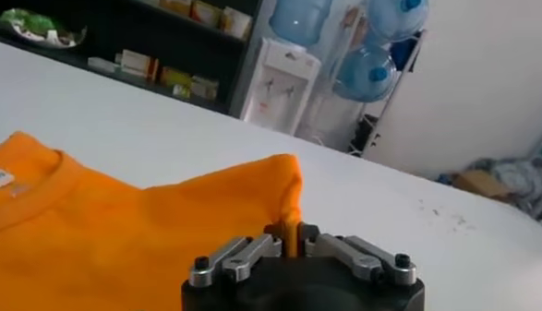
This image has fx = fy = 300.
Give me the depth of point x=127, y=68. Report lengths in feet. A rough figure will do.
5 ft.
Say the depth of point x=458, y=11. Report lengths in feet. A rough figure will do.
6 ft.
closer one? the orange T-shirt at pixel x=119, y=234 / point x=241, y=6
The orange T-shirt at pixel x=119, y=234.
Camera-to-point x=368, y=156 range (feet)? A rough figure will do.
7 ft.
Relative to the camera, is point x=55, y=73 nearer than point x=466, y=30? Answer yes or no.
Yes.
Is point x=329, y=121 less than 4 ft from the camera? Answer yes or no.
No.
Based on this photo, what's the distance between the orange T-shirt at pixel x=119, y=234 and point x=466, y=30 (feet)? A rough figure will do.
7 ft.
